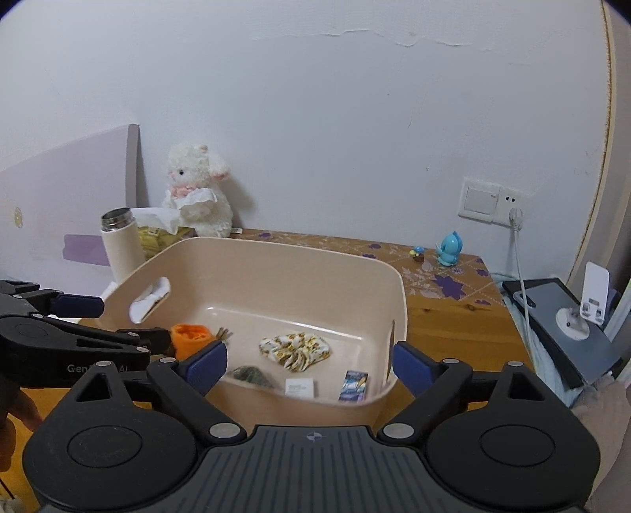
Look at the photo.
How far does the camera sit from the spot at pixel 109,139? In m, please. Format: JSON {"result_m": 0.569}
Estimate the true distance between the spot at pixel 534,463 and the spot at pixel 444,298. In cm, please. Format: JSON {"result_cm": 47.5}
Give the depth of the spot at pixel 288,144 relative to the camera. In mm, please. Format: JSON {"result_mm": 576}
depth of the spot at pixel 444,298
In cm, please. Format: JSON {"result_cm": 47.6}
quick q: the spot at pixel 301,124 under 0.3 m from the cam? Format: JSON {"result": false}
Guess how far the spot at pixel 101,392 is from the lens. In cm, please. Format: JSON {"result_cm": 6.9}
